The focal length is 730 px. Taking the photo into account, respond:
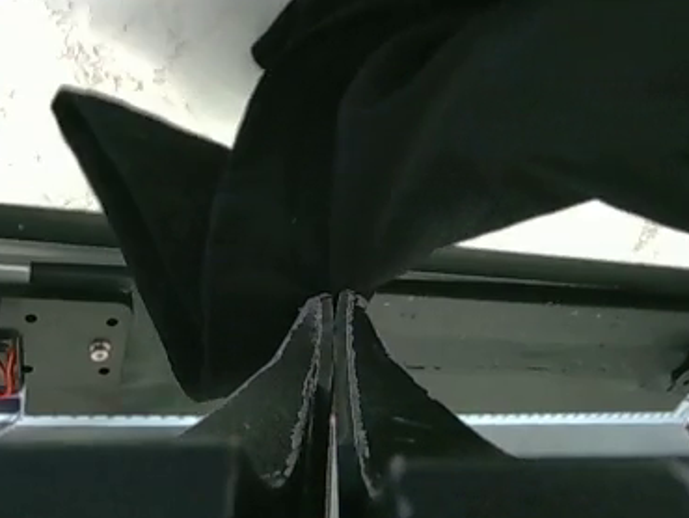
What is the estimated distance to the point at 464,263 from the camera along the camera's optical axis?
434mm

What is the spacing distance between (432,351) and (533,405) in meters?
0.122

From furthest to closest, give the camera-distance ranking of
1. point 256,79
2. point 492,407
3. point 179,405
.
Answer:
point 492,407, point 179,405, point 256,79

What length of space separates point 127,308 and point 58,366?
0.182 ft

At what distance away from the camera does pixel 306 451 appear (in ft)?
0.259

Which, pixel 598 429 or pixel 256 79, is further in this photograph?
pixel 598 429

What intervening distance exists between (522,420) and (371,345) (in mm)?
479

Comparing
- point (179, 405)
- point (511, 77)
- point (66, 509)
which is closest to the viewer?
point (66, 509)

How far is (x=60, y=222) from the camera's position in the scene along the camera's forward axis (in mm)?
351

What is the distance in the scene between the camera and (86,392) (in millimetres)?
419

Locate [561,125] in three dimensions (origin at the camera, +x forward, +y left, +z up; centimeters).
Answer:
(30.6, -9.2, 5.6)

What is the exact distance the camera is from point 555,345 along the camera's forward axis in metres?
0.506

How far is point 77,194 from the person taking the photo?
1.114 ft

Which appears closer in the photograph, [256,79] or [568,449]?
[256,79]

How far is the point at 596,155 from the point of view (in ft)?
1.037

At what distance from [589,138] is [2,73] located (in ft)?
0.809

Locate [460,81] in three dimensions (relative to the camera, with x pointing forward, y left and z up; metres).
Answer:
(0.281, -0.045, 0.069)

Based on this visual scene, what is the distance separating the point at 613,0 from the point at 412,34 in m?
0.087

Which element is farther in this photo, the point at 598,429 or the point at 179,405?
the point at 598,429

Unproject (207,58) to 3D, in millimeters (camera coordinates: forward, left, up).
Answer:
(307, 59, 86)

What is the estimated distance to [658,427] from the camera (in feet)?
2.049

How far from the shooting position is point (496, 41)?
0.943ft

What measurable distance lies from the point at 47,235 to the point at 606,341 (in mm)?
374
